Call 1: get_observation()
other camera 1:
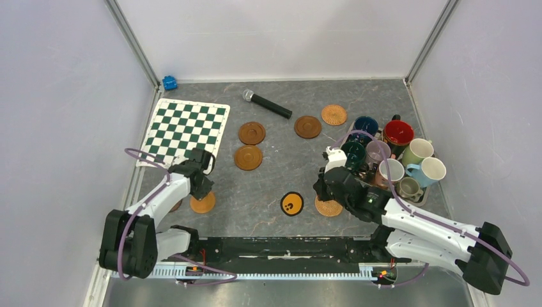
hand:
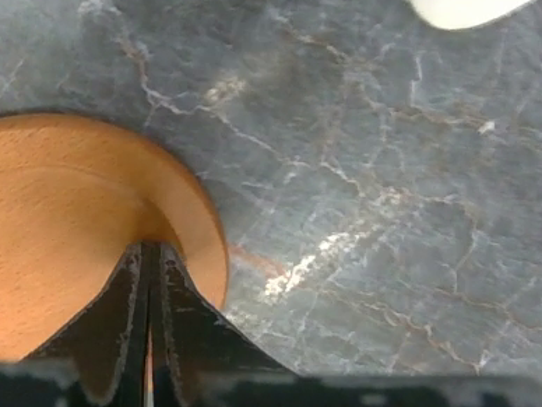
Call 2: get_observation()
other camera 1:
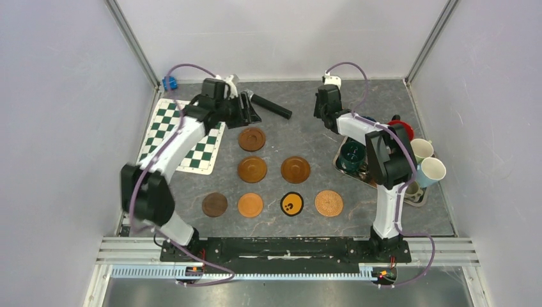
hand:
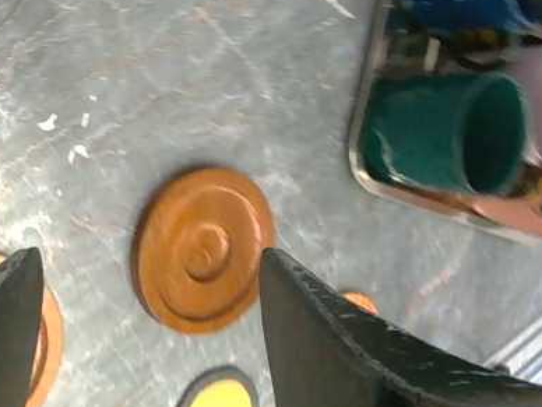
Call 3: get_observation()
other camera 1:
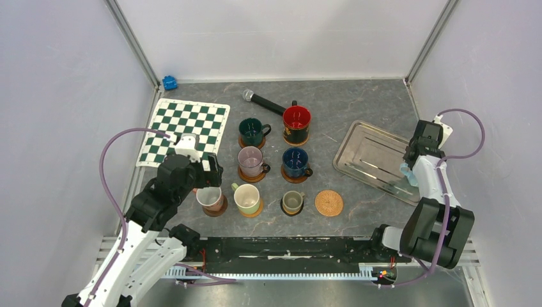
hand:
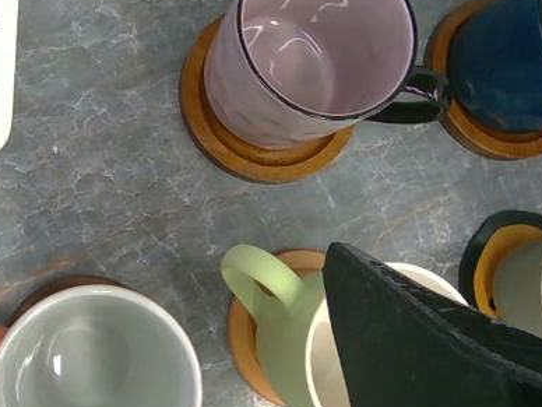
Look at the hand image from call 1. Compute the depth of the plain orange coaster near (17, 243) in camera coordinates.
About 13.3cm.
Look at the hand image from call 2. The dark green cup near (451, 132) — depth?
About 42.6cm.
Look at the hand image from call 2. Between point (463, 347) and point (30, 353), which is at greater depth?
Point (463, 347).
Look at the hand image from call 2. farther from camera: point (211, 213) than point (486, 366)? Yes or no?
No.
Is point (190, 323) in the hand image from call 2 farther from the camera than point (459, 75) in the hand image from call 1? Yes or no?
Yes.
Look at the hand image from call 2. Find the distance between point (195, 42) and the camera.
About 36.8cm.
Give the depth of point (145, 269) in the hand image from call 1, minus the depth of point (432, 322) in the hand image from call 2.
-48.0cm.
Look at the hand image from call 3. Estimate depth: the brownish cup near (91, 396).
About 30.9cm.
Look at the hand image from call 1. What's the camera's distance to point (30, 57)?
About 12.4cm.
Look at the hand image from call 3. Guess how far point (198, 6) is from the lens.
About 36.8cm.
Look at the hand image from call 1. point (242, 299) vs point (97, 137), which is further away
Point (242, 299).
